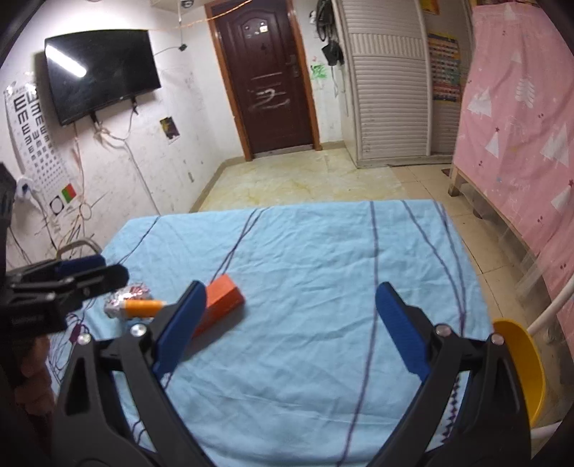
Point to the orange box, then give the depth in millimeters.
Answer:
[222,298], 186 millimeters

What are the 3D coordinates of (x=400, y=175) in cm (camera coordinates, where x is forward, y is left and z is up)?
(173.3, -96.3, 44.6)

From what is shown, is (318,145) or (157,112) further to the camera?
(318,145)

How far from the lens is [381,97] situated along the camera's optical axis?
4.882 feet

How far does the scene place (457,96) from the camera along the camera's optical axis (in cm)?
136.2

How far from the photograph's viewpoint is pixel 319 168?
2075mm

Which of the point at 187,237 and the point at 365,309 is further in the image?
the point at 187,237

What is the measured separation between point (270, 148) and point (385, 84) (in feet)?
4.972

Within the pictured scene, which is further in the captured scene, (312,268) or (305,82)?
(305,82)

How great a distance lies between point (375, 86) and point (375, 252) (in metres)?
1.787

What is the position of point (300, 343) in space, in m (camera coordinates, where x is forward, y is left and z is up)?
(0.162, -0.008, -0.096)

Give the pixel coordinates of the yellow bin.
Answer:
(520,366)

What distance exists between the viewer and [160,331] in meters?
0.065

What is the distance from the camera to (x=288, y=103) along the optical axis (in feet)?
7.130

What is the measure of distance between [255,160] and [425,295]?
2562 millimetres

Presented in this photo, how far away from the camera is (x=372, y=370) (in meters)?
0.131

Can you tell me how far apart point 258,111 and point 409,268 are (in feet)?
8.137

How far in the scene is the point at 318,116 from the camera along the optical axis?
2220 mm

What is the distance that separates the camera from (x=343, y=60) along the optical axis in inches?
52.79

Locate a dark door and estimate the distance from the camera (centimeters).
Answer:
(266,83), 202.5 centimeters
